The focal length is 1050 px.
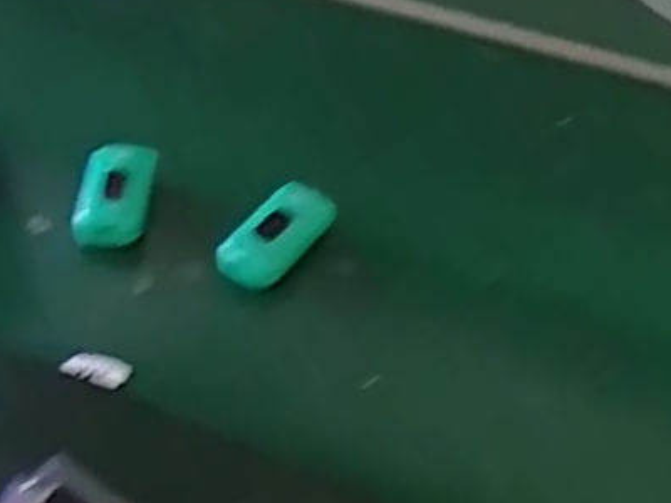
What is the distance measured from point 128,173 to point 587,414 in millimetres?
315

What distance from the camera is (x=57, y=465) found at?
1.528ft

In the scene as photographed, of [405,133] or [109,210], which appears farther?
[405,133]

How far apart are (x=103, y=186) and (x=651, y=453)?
36.9 cm

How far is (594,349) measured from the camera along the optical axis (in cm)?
65.7

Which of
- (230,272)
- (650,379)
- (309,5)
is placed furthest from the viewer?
(309,5)

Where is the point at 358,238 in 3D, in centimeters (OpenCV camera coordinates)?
(1.4, -0.8, 65.7)

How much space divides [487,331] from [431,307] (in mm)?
37

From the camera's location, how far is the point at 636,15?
0.823m

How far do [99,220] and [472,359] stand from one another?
0.777 ft

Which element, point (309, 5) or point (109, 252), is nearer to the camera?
point (109, 252)

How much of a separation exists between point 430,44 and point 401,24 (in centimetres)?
4.0

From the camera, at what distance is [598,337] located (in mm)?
658

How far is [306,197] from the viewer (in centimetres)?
60.7

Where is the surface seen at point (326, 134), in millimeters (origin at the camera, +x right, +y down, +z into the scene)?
(-6, -77, 692)

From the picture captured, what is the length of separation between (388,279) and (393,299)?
0.013 metres

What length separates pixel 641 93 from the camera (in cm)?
70.9

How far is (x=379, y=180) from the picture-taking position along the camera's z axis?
686mm

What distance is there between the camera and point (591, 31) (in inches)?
32.61

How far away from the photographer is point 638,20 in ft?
2.705

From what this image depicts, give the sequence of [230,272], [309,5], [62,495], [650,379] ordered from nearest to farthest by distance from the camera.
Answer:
[62,495] → [230,272] → [650,379] → [309,5]

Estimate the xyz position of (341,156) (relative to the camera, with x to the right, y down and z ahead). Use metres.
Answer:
(0.004, -0.062, 0.687)
